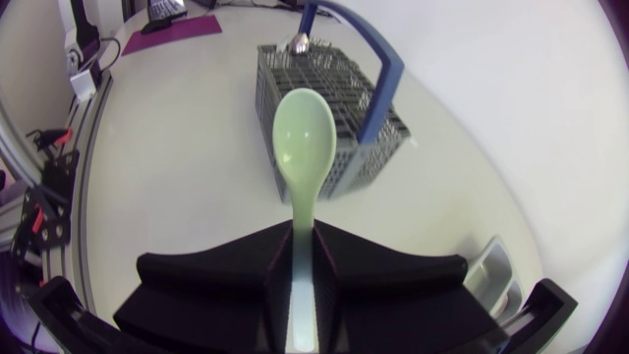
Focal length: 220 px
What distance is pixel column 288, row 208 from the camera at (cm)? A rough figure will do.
The distance from the camera to pixel column 288, row 208 is 29 cm.
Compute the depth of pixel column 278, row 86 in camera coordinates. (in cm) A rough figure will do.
From the look of it, pixel column 278, row 86 is 25 cm from the camera.
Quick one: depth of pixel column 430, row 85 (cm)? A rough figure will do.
The camera sees pixel column 430, row 85 at a depth of 61 cm.
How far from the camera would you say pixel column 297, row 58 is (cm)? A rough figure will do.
The depth of pixel column 297, row 58 is 30 cm.
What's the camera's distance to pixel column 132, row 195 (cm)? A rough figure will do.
Pixel column 132, row 195 is at a depth of 25 cm.
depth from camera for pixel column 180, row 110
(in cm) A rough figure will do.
Looking through the camera, pixel column 180, row 110 is about 36 cm away.
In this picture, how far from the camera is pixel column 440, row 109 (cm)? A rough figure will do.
The distance between the camera and pixel column 440, row 109 comes out to 56 cm.
